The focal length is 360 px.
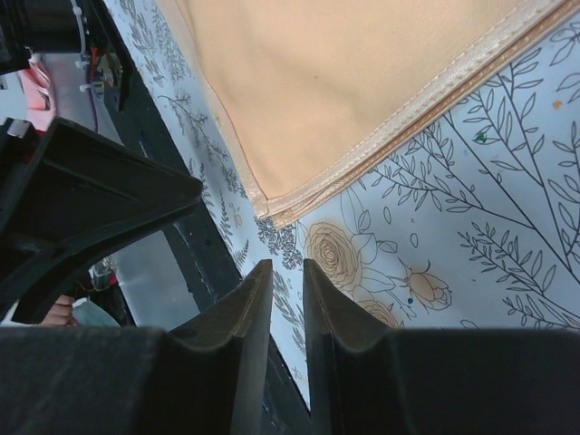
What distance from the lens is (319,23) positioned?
0.147 m

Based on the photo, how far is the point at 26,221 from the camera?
6.68 inches

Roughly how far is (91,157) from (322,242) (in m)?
0.132

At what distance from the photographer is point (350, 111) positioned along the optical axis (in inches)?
5.79

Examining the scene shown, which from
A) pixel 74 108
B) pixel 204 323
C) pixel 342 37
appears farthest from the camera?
pixel 74 108

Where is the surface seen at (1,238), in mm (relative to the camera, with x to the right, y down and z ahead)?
(-130, 8, 158)

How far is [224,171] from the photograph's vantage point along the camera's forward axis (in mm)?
253

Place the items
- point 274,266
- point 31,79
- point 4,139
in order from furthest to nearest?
point 31,79, point 274,266, point 4,139

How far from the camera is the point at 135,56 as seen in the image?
1.045 feet

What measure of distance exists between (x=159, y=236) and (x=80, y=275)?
0.689ft

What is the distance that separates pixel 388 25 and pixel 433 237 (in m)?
0.080

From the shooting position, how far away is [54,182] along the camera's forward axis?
179 mm

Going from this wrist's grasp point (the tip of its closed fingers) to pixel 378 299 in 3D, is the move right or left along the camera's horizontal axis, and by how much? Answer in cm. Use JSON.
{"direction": "right", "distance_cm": 4.4}

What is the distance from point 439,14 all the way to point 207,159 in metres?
0.191

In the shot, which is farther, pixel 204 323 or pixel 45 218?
pixel 45 218

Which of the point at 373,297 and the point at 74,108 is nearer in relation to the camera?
the point at 373,297

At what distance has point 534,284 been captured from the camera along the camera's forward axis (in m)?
0.115

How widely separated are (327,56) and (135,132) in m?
0.295

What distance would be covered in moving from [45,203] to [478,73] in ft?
0.640

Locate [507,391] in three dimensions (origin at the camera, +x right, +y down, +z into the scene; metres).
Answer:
(0.018, 0.014, 0.030)

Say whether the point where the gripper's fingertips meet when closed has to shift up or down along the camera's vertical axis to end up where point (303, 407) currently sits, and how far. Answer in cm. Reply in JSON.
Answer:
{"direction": "down", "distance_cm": 12.1}

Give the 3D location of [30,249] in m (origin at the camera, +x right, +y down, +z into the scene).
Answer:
(-0.120, 0.013, 0.162)

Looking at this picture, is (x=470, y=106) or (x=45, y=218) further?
(x=45, y=218)

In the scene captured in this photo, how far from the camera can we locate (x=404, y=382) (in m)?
0.030

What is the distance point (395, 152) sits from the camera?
141 mm

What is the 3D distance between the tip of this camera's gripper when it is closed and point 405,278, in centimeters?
5.3

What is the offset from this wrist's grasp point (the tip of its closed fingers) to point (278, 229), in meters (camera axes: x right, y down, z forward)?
(-0.006, -0.014, 0.069)
